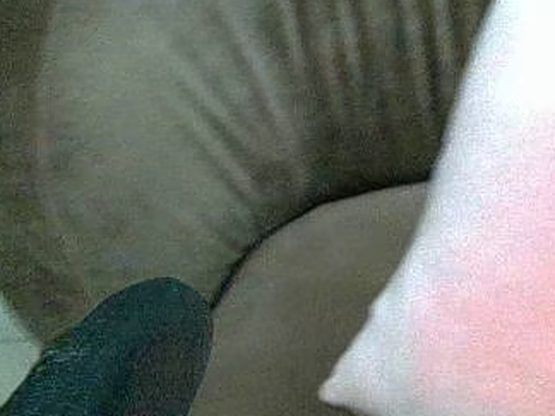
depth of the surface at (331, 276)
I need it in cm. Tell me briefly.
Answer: The surface at (331, 276) is at a depth of 68.9 cm.
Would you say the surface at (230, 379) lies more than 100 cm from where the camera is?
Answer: no
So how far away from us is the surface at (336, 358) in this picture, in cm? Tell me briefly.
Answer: The z-distance from the camera to the surface at (336, 358) is 59.7 cm.
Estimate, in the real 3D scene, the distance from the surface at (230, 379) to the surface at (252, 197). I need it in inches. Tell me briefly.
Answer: Taking depth into account, the surface at (230, 379) and the surface at (252, 197) are 7.8 in apart.
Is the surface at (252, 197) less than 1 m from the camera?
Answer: yes
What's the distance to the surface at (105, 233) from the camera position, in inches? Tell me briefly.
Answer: Measured from the camera, the surface at (105, 233) is 22.6 in away.
